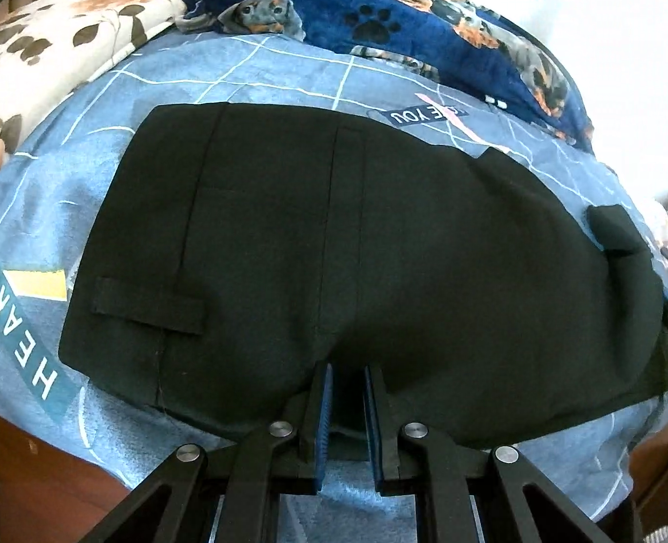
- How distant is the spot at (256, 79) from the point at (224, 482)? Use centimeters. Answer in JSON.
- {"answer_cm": 32.6}
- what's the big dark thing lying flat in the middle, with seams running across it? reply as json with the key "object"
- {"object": "folded garment"}
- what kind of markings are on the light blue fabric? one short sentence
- it has thin white lines crossing it, plus some printed lettering.
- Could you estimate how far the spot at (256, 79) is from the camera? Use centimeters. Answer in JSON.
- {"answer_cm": 25.7}
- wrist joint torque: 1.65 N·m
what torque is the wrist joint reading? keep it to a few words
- 1.65 N·m
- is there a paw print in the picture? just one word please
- yes
